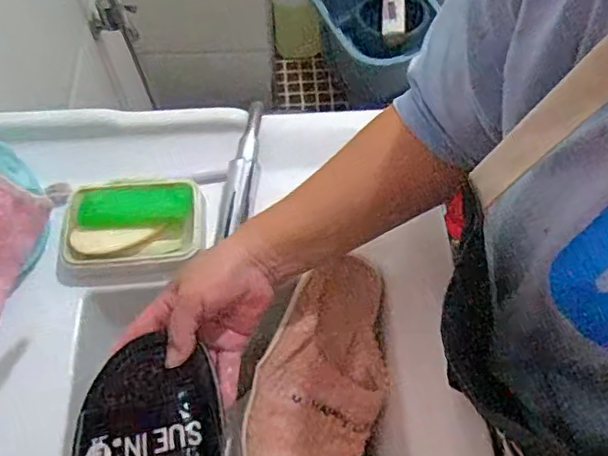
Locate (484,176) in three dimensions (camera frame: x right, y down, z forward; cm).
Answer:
(8.4, -2.4, 26.0)

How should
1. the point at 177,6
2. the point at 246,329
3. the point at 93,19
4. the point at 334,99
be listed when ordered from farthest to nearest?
the point at 334,99, the point at 177,6, the point at 93,19, the point at 246,329

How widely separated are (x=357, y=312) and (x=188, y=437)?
7.45 inches

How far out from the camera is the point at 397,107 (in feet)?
1.450

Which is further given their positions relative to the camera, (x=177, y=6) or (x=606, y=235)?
(x=177, y=6)

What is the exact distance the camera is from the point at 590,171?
23.5 cm

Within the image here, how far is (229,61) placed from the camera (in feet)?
5.573

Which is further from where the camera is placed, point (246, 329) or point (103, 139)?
point (103, 139)

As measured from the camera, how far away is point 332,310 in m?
0.529

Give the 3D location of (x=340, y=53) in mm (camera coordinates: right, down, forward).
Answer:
(107, -496, 1590)

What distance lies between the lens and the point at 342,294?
20.87 inches

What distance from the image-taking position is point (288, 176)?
578 mm

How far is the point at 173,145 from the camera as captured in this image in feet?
1.964

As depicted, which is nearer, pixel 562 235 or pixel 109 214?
pixel 562 235

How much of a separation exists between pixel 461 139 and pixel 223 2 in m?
1.230

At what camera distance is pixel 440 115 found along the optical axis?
0.405m

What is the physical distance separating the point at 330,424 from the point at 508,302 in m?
0.290

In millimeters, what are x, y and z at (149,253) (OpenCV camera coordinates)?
(-140, 23, 539)

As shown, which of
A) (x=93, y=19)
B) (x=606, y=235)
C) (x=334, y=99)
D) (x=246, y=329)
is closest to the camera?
(x=606, y=235)

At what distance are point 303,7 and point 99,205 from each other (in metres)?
1.327

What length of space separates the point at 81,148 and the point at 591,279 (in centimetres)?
49.6

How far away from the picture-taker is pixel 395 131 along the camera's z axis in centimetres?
44.3

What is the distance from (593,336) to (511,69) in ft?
0.438
